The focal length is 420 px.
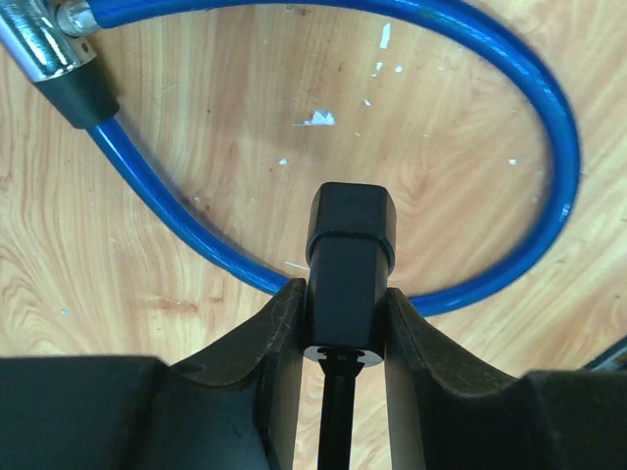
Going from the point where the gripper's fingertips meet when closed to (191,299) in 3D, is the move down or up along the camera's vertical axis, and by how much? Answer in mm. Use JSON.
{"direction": "down", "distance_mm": 21}

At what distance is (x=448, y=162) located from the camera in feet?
0.608

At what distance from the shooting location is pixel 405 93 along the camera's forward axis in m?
0.167

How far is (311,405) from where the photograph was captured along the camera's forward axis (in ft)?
1.195

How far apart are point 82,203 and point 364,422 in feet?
0.955

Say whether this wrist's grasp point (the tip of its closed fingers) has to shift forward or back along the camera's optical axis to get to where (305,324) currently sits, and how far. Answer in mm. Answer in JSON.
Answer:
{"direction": "back", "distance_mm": 33}

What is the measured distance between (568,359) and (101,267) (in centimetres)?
31.3

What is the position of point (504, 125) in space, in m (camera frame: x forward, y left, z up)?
(0.170, -0.080, 0.046)

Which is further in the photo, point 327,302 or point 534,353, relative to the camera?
point 534,353

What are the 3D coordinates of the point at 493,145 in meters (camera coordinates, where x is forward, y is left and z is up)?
(0.177, -0.078, 0.039)

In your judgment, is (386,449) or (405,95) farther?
(386,449)

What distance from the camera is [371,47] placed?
6.15 inches

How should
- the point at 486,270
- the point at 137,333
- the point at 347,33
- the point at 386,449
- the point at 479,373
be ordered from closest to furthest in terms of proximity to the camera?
the point at 479,373, the point at 347,33, the point at 486,270, the point at 137,333, the point at 386,449

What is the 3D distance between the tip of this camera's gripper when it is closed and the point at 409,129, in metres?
0.077

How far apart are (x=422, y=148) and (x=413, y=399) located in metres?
0.134

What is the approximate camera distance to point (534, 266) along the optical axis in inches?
8.27

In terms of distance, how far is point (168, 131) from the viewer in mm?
192

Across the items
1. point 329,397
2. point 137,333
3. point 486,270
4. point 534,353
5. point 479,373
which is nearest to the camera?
point 479,373

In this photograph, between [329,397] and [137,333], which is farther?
[137,333]

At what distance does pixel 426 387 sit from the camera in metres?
0.064

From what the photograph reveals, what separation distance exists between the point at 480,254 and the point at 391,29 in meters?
0.126

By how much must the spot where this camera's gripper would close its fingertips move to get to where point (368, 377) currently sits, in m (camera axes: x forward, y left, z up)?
(0.174, -0.032, -0.090)

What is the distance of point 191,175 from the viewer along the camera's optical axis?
20.7 cm

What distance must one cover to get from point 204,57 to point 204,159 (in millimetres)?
48

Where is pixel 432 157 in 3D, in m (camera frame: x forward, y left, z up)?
(0.185, -0.053, 0.035)

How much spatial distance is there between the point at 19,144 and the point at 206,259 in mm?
103

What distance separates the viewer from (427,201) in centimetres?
20.1
